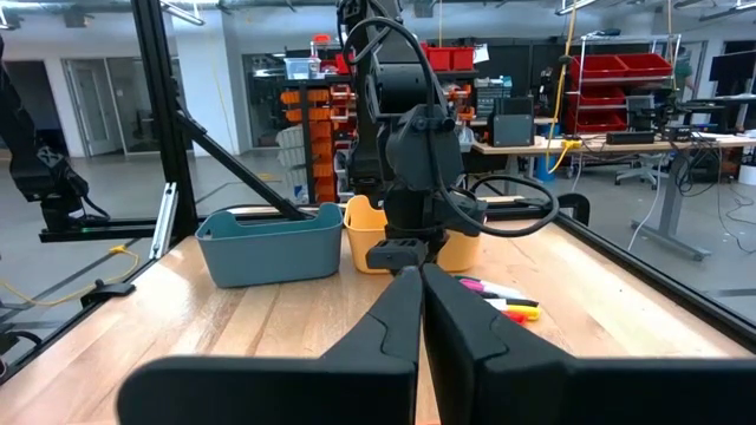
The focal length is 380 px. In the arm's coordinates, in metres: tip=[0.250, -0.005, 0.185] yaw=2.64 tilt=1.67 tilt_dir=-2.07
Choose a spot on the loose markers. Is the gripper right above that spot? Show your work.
Loose markers: pixel (502, 299)
Where the gripper would land: below the image
Error right in the image ~ 0.130 m
Error up in the image ~ 0.324 m
Image right, in the arm's axes = (cos(yaw), sin(yaw)) = (cos(2.64), sin(2.64)) = (-0.877, 0.481)
Image up, in the arm's axes = (-sin(yaw), cos(yaw)) = (-0.481, -0.877)
Move = error right * image right + error up * image up = 0.130 * (-0.877, 0.481) + 0.324 * (-0.481, -0.877) = (-0.270, -0.222) m
Goal = tip + move = (0.250, -0.005) + (-0.270, -0.222) = (-0.020, -0.227) m
Length of the move = sqrt((-0.270)**2 + (-0.222)**2) = 0.350 m
Lined up (within 0.02 m)? 0.350 >= 0.02, so no
